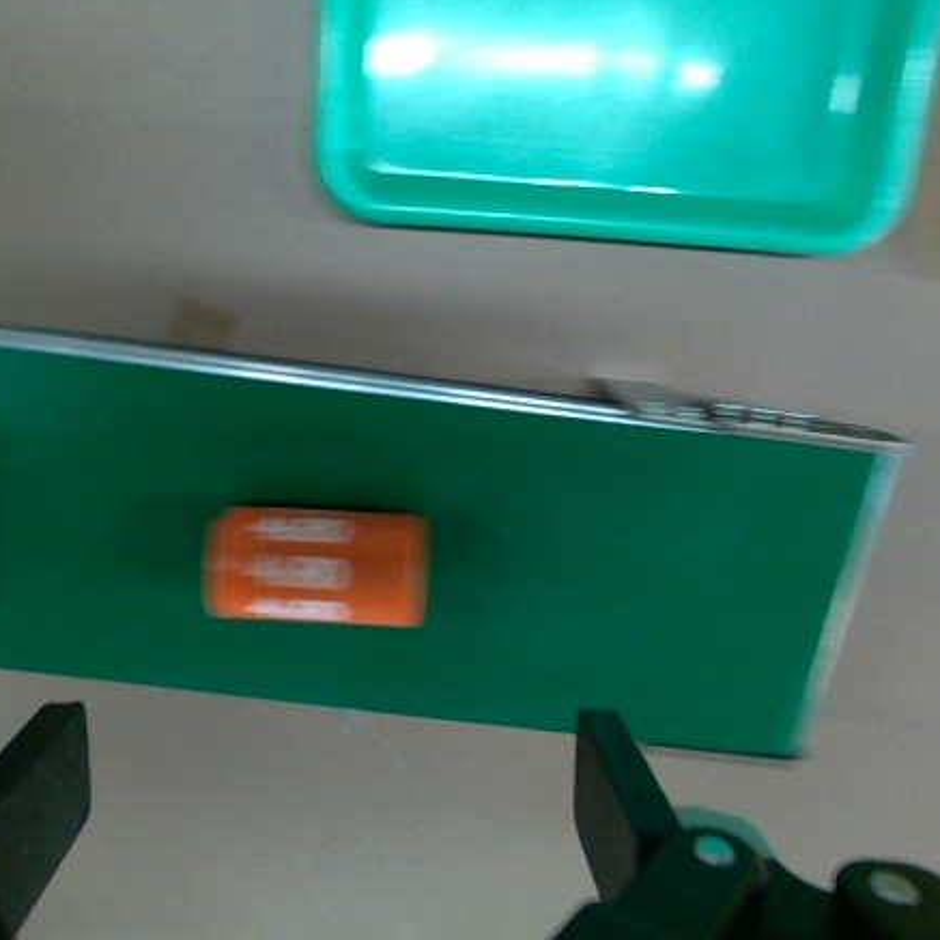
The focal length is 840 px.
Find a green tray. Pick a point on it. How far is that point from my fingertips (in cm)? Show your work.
Where the fingertips would meet: pixel (339, 730), depth ≈ 16.4 cm
Green tray: pixel (635, 74), depth ≈ 36.4 cm
Forward = object depth − fingertip depth = 36.4 − 16.4 = 20.0 cm
Right of the fingertips ≈ 11.7 cm
Down from the fingertips ≈ -21.5 cm
Total distance = √(forward² + right² + down²) = √(20.0² + 11.7² + (-21.5)²) = 31.6 cm
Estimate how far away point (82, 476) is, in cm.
34.5
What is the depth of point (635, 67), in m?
0.363
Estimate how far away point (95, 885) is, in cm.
49.1
